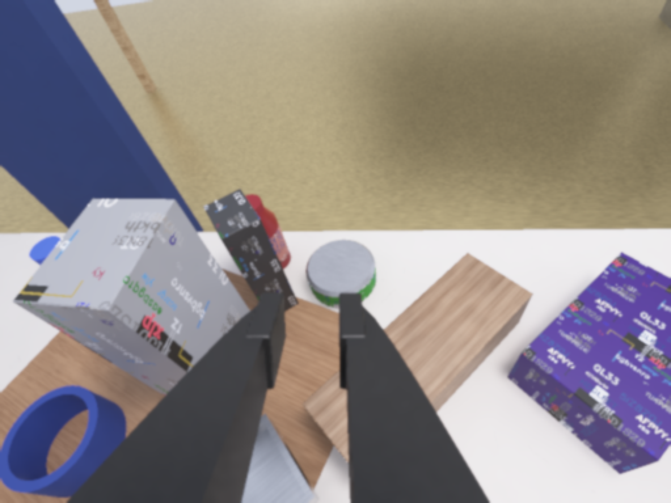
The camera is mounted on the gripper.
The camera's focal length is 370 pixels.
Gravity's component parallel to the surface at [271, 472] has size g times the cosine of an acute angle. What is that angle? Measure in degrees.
90 deg

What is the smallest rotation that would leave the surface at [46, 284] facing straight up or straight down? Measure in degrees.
0 deg

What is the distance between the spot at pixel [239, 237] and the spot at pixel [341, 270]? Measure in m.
0.141 metres

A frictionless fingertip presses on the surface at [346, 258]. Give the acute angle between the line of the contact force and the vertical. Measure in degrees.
0 deg

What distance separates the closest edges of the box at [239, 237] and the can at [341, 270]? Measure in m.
0.020 metres

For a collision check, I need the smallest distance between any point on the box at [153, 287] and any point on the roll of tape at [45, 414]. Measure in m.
0.080 metres

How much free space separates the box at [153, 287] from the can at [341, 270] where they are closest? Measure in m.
0.075 metres

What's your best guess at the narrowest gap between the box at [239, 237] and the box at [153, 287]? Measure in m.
0.036 metres

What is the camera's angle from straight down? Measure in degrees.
39 deg

